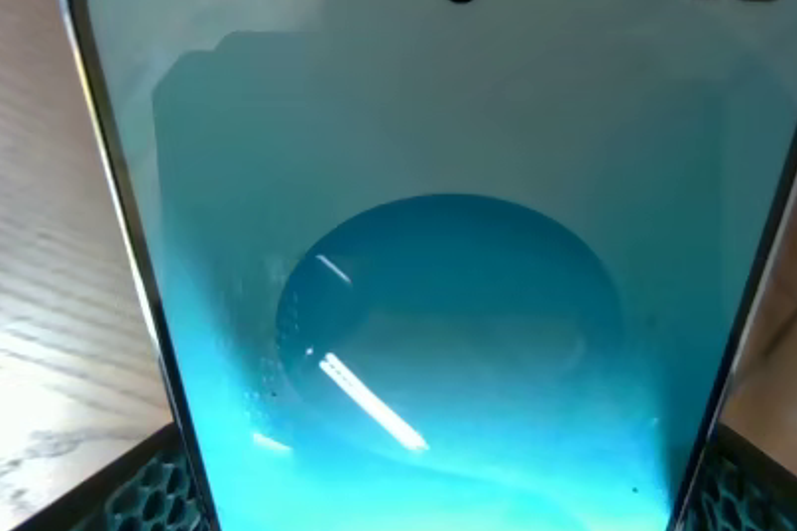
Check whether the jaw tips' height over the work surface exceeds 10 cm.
Yes.

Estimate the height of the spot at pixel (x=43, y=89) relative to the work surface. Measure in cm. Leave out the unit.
0.0

